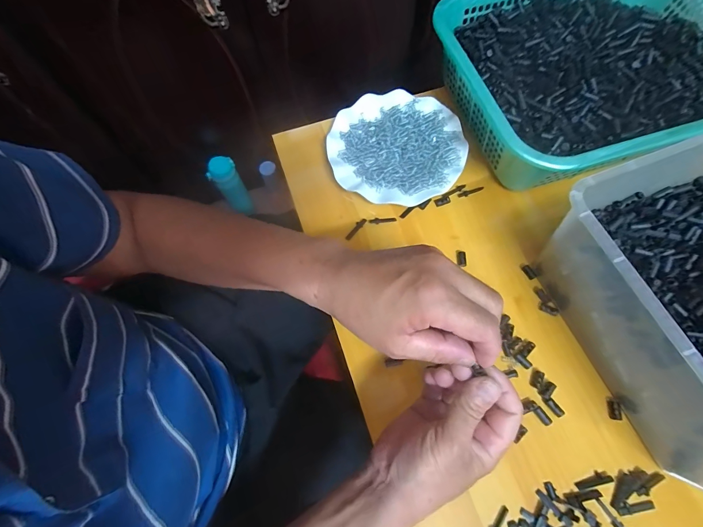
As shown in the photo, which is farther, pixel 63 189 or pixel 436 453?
pixel 63 189

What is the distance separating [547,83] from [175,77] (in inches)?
26.74

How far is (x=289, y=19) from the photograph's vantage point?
28.48 inches

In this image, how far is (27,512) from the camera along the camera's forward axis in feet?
0.574

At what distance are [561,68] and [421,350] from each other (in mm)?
427

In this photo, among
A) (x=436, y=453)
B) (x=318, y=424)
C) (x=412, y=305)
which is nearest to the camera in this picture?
(x=412, y=305)

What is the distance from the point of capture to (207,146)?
0.848m

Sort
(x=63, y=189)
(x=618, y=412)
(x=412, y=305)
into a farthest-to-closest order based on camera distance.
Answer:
(x=618, y=412), (x=63, y=189), (x=412, y=305)

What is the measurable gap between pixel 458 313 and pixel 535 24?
464mm

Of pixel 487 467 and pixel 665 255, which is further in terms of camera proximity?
pixel 665 255

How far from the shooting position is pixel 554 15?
1.585ft

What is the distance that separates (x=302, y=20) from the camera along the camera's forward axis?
73.1 centimetres

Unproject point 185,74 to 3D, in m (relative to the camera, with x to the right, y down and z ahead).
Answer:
(-0.340, -0.387, 0.693)

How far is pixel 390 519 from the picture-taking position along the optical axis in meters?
0.240

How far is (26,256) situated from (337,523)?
0.291 m

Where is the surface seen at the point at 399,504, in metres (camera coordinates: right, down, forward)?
(0.034, 0.171, 0.241)

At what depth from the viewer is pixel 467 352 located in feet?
0.786

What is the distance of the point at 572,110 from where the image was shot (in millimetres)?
415

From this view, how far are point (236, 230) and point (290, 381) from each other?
252 mm

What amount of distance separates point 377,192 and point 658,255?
32.2 cm

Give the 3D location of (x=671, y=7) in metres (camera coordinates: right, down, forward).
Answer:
(0.464, -0.370, 0.490)

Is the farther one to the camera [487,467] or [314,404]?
[314,404]

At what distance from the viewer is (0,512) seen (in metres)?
0.169
